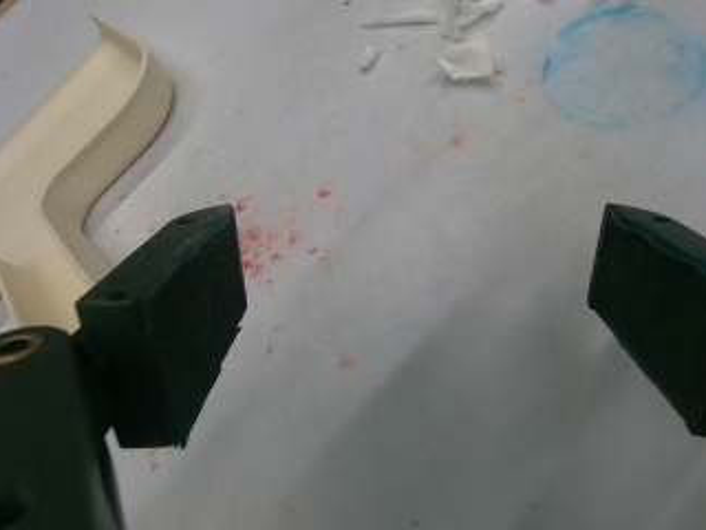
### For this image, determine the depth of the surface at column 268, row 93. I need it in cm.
19.5

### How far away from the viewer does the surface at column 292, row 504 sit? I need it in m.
0.119

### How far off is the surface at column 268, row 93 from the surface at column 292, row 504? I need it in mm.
150

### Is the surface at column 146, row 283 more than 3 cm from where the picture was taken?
Yes.

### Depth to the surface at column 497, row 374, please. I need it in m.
0.113

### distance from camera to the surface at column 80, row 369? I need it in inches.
2.7

